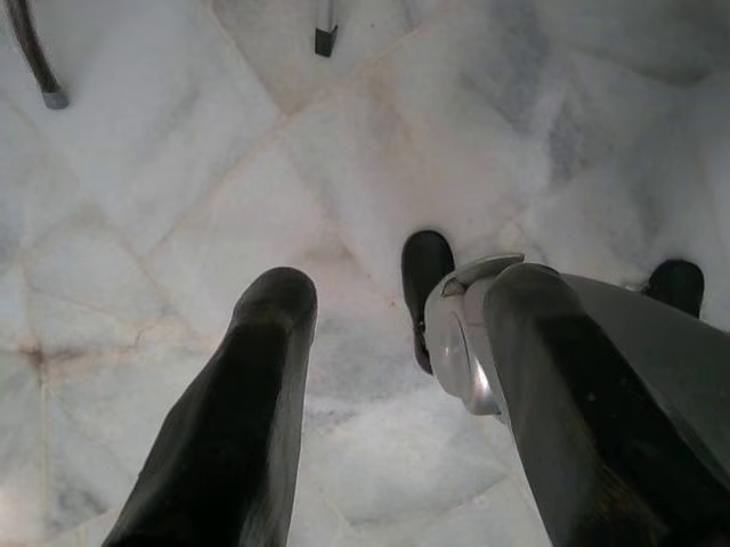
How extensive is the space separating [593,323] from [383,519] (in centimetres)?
66.7

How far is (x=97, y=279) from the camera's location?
61.8 centimetres

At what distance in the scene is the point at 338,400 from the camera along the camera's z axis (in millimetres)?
629

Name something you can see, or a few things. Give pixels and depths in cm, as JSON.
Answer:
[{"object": "pale marble floor", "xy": [172, 171], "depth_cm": 59.2}]

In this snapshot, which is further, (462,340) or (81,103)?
(81,103)

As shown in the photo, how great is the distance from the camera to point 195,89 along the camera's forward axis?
0.576 meters

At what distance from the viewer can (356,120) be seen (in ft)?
1.888

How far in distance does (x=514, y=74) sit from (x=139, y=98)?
1.550 feet

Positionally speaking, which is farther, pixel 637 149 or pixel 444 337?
pixel 637 149

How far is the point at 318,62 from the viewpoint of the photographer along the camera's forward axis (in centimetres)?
56.6

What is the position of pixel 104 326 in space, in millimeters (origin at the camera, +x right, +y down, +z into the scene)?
(-360, 71, 628)

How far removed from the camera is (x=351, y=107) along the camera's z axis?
573mm

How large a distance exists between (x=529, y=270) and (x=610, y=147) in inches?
22.20

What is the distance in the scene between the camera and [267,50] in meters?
0.566

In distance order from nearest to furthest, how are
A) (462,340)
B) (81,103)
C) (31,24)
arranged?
(462,340) < (31,24) < (81,103)

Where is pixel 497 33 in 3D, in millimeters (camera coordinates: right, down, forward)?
(162, -295, 555)

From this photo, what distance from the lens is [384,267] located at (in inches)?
23.69

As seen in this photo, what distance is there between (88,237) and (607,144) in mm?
684
